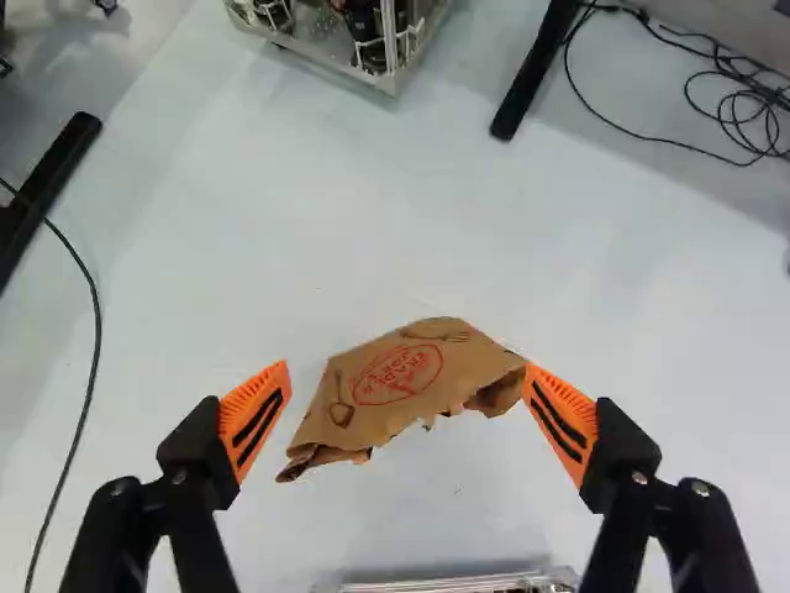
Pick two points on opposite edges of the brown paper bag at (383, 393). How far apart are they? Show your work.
Real size ~ 32.7 cm
Edge pixels: (301, 422), (507, 350)
Size in pixels = sqrt((507 - 301)**2 + (422 - 350)**2) = 218 px
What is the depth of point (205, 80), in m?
0.842
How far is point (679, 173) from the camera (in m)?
0.768
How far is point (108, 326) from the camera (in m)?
0.742
